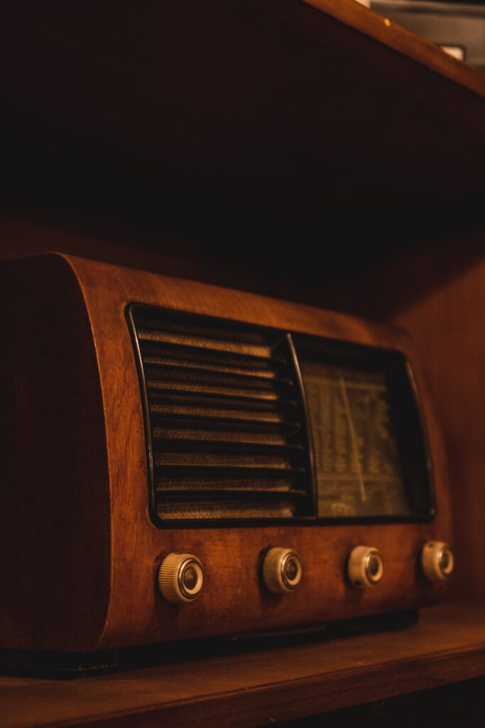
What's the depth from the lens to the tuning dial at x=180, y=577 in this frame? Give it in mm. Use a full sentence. The tuning dial at x=180, y=577 lies at roughly 1106 millimetres from the camera.
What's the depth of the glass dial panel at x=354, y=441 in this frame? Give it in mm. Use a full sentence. The glass dial panel at x=354, y=441 lies at roughly 1366 millimetres from the camera.
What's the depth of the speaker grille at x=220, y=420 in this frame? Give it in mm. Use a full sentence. The speaker grille at x=220, y=420 lies at roughly 1213 millimetres from the camera.
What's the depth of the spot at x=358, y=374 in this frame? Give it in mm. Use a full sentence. The spot at x=358, y=374 lies at roughly 1402 millimetres from the camera.
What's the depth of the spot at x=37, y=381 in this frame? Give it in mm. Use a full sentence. The spot at x=37, y=381 lies at roughly 1121 millimetres from the camera.
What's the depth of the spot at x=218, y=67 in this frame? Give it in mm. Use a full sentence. The spot at x=218, y=67 lies at roughly 1232 millimetres from the camera.
